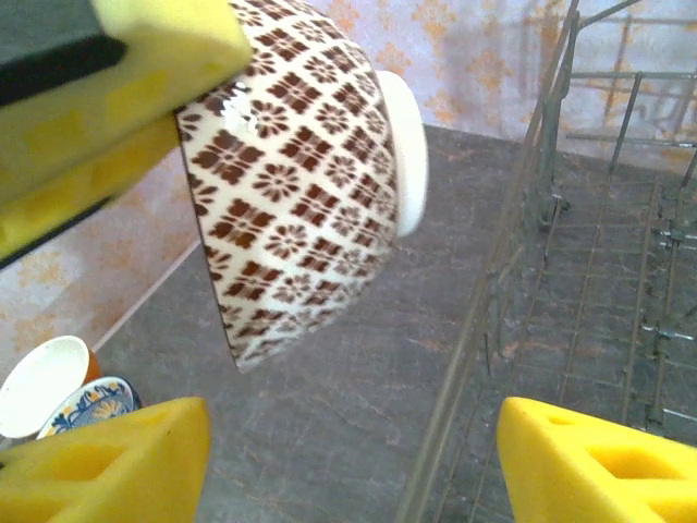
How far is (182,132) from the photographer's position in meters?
0.073

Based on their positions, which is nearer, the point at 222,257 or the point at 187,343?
the point at 222,257

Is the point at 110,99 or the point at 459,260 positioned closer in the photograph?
the point at 110,99

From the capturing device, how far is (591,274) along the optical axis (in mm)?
430

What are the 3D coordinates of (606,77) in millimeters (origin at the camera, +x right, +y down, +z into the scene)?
(268, -190, 446)

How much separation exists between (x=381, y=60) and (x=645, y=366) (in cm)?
49.5

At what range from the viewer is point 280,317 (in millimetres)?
97

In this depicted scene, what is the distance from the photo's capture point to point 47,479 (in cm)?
6.1

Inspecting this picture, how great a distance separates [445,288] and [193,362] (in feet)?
1.014

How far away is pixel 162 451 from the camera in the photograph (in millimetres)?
73

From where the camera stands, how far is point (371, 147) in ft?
0.319

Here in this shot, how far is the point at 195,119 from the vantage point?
74mm

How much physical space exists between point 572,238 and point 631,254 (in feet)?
0.188

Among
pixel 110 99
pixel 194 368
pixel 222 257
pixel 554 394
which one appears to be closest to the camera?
pixel 110 99

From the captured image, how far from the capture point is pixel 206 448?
0.093 m

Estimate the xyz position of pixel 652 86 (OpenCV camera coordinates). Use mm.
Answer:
(303, -173, 425)

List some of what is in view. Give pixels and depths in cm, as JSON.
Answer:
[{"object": "brown-patterned bowl", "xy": [295, 196], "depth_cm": 8.6}]

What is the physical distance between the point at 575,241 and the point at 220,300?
1.511 ft
